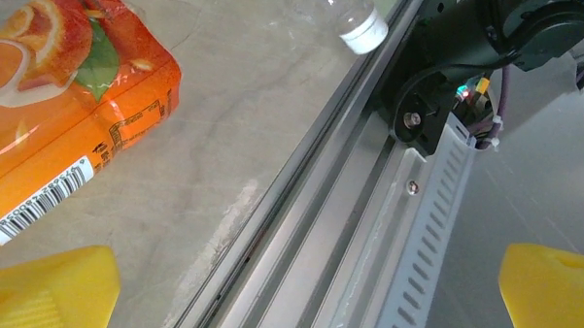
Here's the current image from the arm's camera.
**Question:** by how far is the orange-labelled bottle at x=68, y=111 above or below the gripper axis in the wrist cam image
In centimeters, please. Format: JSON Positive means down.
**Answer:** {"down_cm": -2.4}

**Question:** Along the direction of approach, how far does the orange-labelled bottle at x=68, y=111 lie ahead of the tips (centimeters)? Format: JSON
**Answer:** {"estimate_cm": 3.9}

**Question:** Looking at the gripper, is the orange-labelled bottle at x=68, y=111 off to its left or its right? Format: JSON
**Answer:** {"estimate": "left"}

